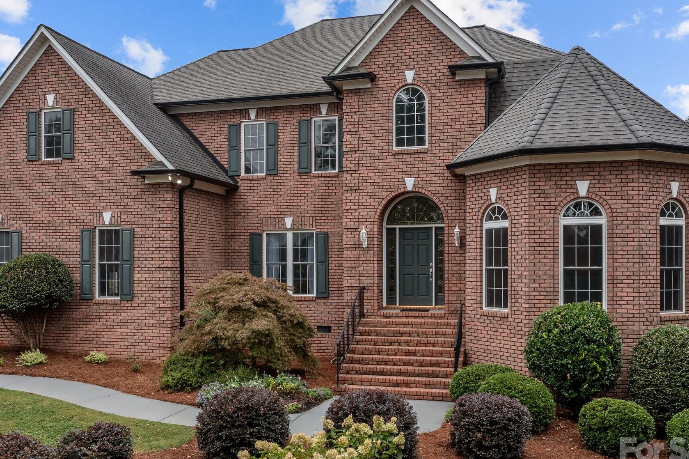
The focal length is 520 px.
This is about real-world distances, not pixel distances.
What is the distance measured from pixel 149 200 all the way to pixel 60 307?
351 centimetres

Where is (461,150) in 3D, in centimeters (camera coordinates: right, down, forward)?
(260, -175, 1175)

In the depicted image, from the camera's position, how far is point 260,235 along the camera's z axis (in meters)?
13.9

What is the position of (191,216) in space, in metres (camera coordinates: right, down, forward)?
(-3.75, -0.32, 12.80)

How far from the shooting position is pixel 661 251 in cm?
972

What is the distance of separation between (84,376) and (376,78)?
908 cm

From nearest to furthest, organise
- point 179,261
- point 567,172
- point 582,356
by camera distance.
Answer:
1. point 582,356
2. point 567,172
3. point 179,261

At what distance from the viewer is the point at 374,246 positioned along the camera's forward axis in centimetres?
1204

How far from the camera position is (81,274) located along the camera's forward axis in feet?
41.3

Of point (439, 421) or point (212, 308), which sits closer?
point (439, 421)

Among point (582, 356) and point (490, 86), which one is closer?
point (582, 356)

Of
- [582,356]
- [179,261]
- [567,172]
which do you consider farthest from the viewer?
[179,261]

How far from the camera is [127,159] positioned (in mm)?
12438

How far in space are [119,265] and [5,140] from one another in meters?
4.62

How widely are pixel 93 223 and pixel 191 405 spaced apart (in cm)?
590

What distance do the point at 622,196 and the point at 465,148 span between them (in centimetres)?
348

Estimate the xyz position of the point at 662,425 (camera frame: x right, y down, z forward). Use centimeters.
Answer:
(474, 292, 786)

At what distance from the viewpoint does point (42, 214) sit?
12929 millimetres

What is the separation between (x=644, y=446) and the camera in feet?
22.6

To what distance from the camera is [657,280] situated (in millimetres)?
9394

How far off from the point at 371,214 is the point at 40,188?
828 centimetres

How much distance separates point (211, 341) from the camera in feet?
32.4

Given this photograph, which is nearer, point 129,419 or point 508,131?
point 129,419
